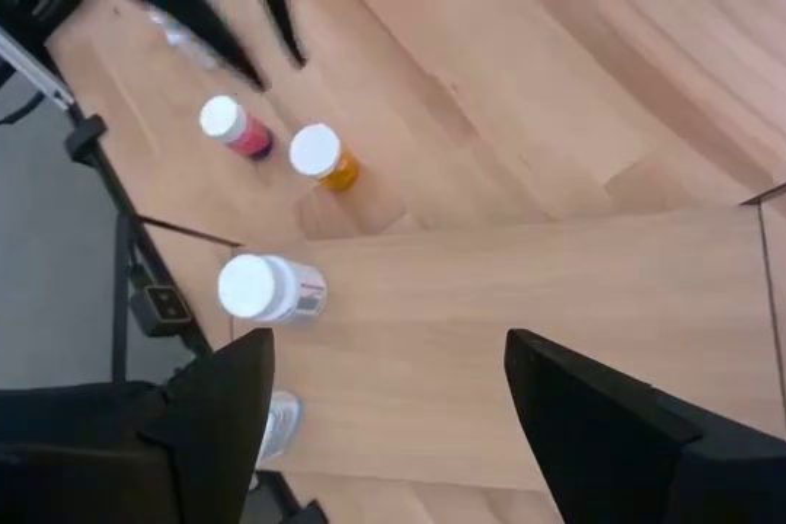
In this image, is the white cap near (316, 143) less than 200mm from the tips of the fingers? No
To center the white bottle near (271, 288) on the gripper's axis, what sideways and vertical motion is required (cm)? 6.3cm left, 6.9cm down
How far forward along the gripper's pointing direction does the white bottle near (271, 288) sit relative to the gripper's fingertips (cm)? 19.4cm
